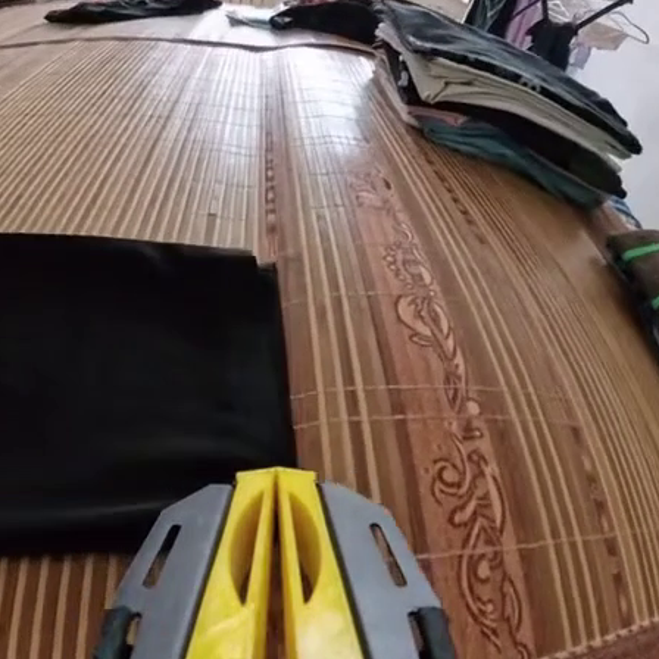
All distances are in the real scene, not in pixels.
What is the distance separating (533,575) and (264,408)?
0.19m

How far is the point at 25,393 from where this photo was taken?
20.1cm

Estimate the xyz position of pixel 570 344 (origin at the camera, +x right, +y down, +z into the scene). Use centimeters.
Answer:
(22.2, 0.5, 35.8)

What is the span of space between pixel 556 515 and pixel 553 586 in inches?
1.83

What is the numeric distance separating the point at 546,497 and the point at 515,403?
0.07m

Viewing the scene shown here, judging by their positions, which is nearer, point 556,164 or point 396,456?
point 396,456

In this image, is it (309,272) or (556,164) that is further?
(556,164)

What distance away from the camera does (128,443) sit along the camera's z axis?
0.20 meters

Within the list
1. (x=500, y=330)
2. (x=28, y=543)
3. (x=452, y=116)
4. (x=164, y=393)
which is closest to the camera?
(x=28, y=543)

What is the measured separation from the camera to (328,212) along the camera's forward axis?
412mm

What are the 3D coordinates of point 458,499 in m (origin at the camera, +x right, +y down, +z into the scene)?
(0.077, 0.094, 0.221)

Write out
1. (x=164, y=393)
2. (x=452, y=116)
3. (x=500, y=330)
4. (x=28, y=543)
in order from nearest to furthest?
(x=28, y=543)
(x=164, y=393)
(x=500, y=330)
(x=452, y=116)

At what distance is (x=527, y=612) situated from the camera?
0.18m

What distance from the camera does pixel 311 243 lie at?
1.220 ft

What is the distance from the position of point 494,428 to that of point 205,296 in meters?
0.22

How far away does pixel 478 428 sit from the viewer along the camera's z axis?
0.26 m

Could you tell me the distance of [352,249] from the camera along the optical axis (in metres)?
0.37

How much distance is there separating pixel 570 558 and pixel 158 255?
1.166 feet

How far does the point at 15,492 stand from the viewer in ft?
0.54

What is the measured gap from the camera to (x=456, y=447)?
245mm

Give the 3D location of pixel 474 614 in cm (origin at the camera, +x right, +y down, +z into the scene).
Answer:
(8.2, 14.1, 17.7)

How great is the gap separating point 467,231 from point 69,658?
1.618 ft

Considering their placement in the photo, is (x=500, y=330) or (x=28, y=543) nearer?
(x=28, y=543)
